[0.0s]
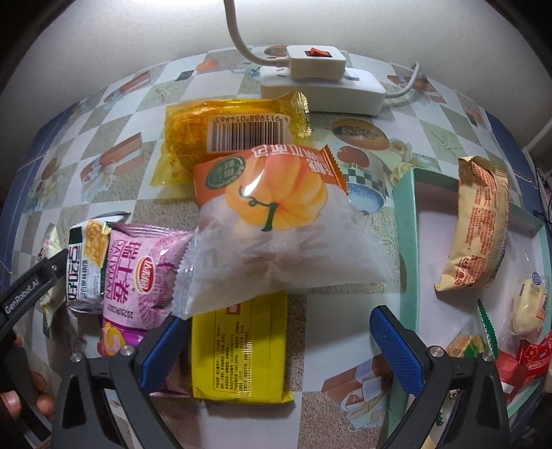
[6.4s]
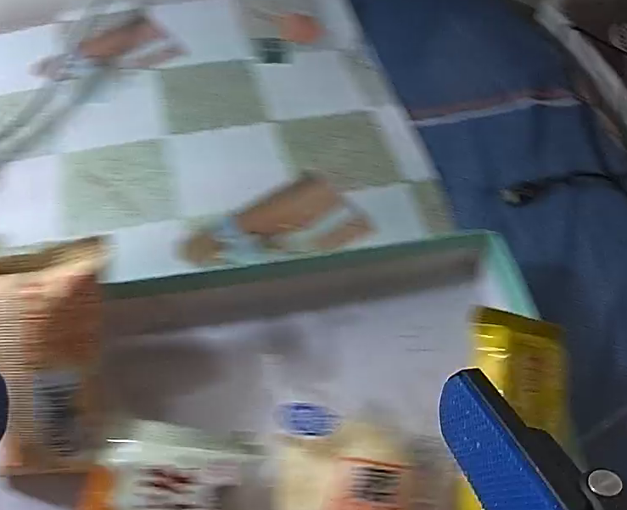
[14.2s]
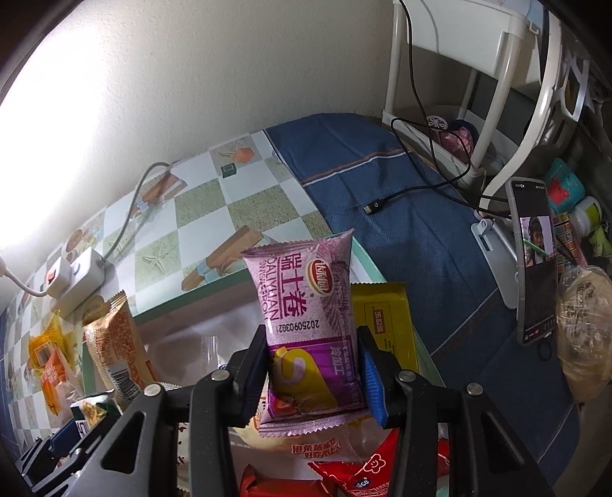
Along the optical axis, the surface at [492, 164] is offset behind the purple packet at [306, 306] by 29.9 centimetres.
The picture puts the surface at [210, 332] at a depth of 17.9 centimetres.
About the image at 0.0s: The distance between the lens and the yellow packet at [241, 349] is 9.4 centimetres.
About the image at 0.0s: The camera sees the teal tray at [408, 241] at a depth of 10.8 centimetres.
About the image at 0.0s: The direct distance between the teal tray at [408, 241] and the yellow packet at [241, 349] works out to 10.9 centimetres.
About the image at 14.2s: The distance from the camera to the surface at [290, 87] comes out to 28.9 centimetres.
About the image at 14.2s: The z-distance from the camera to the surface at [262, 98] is 28.6 centimetres.
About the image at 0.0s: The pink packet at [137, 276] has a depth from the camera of 8.6 centimetres.
